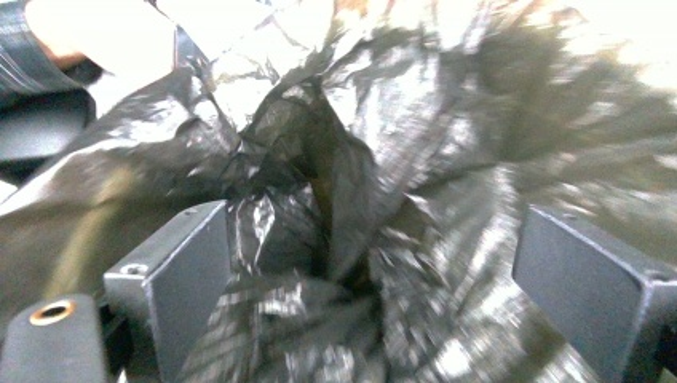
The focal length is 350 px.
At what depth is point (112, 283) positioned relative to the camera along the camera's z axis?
0.200 ft

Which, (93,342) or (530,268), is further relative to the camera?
(530,268)

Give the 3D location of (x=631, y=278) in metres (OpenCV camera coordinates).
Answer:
(0.054, 0.016, 0.063)

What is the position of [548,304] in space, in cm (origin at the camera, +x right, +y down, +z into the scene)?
(5.3, 2.8, 8.6)

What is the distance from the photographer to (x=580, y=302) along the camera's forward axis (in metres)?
0.076

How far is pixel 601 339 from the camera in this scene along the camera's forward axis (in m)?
0.070

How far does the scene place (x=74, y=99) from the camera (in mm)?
339

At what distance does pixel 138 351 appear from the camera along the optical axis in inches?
2.50

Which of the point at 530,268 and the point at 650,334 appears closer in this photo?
the point at 650,334

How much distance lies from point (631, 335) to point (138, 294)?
90 mm

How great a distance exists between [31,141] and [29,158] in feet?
0.056

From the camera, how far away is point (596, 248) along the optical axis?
0.071m

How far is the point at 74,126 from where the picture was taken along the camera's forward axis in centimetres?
32.8

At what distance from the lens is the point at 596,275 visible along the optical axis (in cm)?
7.1

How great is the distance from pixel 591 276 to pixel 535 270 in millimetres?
19

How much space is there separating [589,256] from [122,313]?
9.3 centimetres

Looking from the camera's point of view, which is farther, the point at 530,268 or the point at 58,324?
the point at 530,268

